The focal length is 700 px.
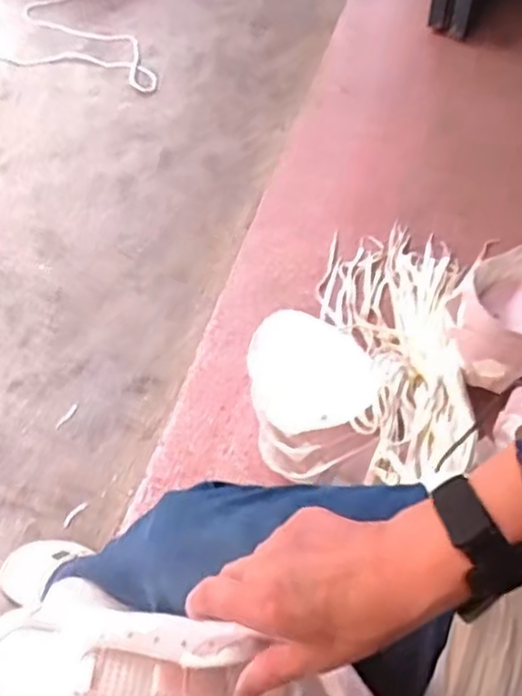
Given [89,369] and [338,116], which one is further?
[338,116]

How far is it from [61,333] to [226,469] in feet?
1.158

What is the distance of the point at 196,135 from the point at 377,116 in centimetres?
34.5

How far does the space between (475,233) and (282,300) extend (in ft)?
1.176

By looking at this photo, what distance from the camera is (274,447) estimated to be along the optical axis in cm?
87.2

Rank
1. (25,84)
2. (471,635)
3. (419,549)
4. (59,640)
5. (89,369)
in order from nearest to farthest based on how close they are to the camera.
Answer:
1. (419,549)
2. (471,635)
3. (59,640)
4. (89,369)
5. (25,84)

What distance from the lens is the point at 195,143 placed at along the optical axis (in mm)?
1326

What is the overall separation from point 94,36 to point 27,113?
0.884ft

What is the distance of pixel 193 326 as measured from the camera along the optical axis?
1.098 m

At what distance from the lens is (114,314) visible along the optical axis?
1127 mm

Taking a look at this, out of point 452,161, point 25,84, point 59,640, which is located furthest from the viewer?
point 25,84

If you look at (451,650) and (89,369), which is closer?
(451,650)

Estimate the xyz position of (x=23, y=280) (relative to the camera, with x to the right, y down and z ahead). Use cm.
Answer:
(-38.7, -11.2, 118.1)

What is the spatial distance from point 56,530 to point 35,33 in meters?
1.137

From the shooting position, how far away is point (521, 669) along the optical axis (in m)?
0.401

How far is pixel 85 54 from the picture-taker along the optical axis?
1.520 metres

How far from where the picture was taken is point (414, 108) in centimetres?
130.3

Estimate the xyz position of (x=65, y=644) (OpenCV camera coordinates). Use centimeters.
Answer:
(-12.1, 18.5, 45.8)

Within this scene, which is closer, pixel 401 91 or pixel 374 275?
pixel 374 275

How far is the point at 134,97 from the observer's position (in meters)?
1.414

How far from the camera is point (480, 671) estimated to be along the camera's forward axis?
0.401m

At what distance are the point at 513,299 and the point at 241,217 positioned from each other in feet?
1.553

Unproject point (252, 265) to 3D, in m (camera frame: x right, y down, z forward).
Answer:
(-0.013, -0.132, 1.122)
